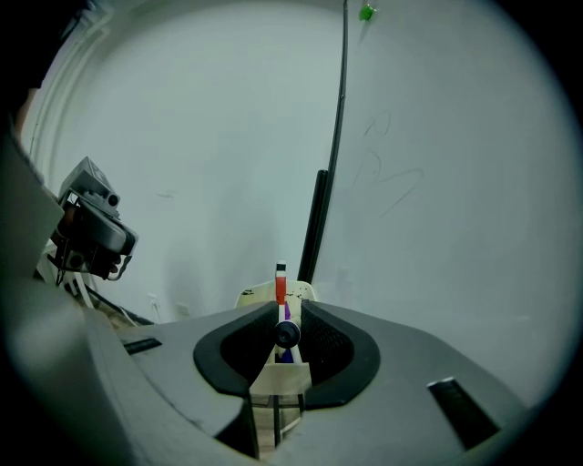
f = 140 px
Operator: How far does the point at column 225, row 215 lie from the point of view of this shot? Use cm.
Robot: Looks like 55.3 centimeters.
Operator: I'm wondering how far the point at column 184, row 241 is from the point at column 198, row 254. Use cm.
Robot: Around 9.0 centimeters.
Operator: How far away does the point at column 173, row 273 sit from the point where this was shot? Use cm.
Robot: It's 57.1 centimeters away.
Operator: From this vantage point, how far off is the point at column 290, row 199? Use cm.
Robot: Roughly 57.4 centimeters.
